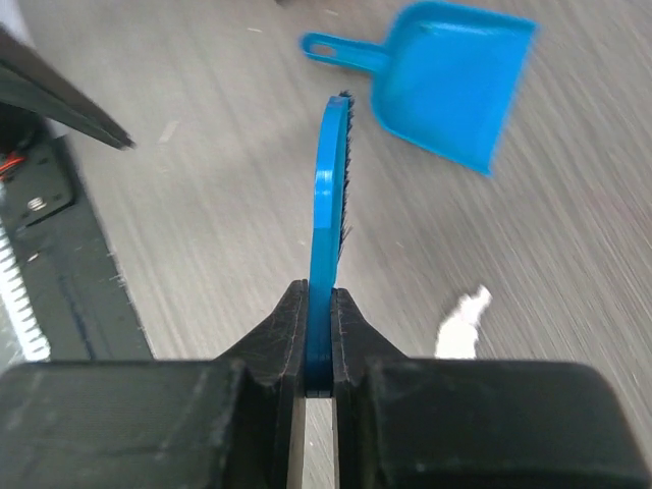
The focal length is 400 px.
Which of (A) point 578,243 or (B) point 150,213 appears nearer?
(A) point 578,243

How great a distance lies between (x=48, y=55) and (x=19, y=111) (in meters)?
0.071

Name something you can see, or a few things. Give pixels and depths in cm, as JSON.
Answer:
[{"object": "brush", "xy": [331, 194], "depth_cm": 16.5}, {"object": "dustpan", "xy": [449, 82], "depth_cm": 33.7}]

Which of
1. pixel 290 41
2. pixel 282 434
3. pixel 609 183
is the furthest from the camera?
pixel 290 41

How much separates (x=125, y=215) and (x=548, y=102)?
39.1 cm

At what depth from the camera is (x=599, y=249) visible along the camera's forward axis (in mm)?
315

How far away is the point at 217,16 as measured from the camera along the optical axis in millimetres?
374

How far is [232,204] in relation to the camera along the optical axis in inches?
14.42

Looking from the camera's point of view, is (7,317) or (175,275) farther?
(7,317)

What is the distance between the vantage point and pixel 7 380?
3.3 centimetres

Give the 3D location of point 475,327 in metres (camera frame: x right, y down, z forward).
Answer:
(0.120, 0.068, 0.324)

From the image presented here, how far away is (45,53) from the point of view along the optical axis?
402mm

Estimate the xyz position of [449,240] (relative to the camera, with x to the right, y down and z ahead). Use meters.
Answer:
(0.102, -0.003, 0.334)

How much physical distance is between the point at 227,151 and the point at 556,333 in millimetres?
322

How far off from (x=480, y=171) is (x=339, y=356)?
284mm

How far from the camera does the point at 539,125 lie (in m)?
0.325

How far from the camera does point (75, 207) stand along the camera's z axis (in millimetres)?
391

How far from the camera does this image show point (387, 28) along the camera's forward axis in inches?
13.71
